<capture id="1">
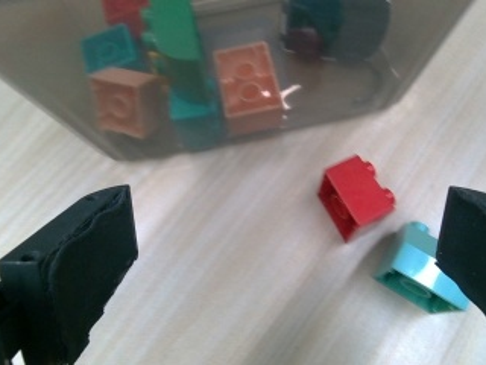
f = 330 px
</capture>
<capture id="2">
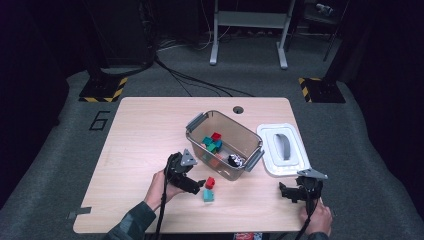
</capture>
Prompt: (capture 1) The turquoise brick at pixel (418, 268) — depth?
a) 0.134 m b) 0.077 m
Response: a

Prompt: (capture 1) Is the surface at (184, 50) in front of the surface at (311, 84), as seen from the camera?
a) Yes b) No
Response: a

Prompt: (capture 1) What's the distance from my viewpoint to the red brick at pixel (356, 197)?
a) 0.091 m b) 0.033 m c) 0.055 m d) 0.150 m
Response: d

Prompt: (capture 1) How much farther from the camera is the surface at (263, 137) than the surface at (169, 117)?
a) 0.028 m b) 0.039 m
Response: b

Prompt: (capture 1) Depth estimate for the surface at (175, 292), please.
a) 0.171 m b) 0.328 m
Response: a

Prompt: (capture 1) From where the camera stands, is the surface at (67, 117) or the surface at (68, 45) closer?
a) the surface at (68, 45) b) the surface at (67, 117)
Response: a

